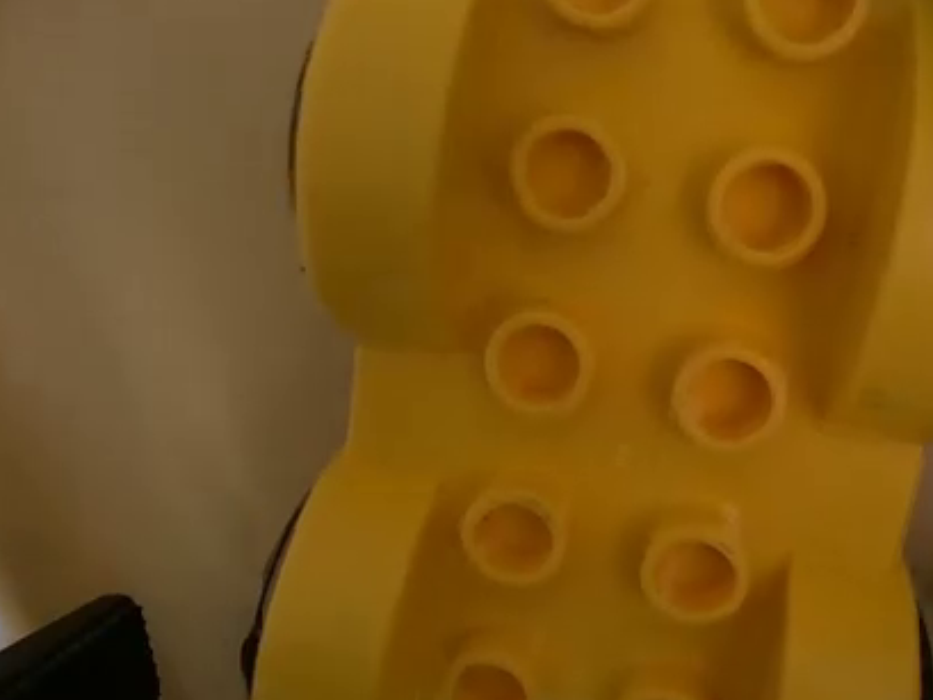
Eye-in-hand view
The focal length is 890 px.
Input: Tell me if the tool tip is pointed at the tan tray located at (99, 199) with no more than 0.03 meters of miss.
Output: no
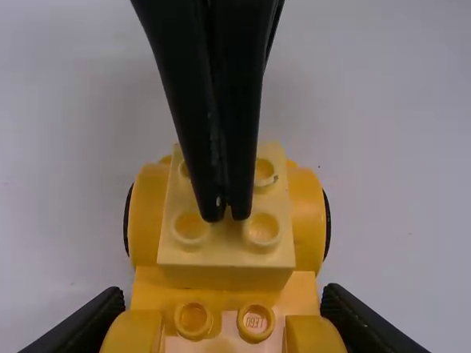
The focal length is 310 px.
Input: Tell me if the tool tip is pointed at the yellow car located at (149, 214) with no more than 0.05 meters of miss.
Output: yes
